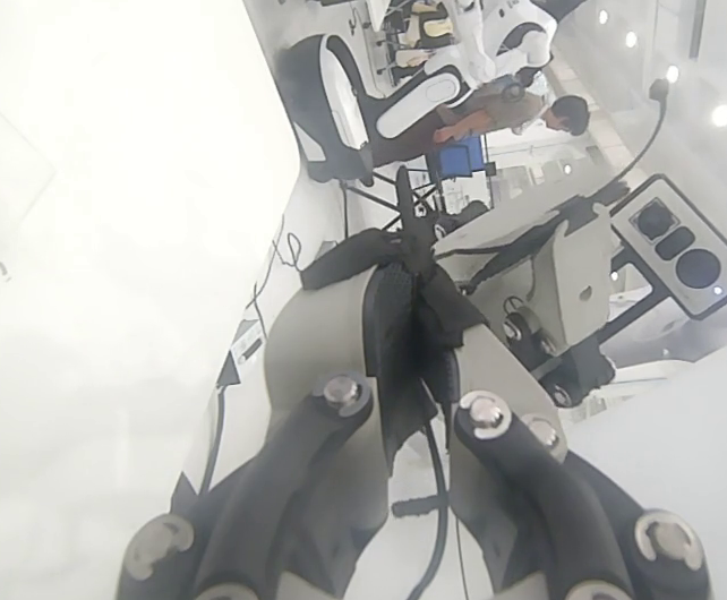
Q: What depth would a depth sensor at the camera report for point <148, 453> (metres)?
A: 0.412
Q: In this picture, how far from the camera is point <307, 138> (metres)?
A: 2.577
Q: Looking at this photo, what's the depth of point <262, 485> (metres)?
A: 0.083
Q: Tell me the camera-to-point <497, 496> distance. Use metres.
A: 0.083
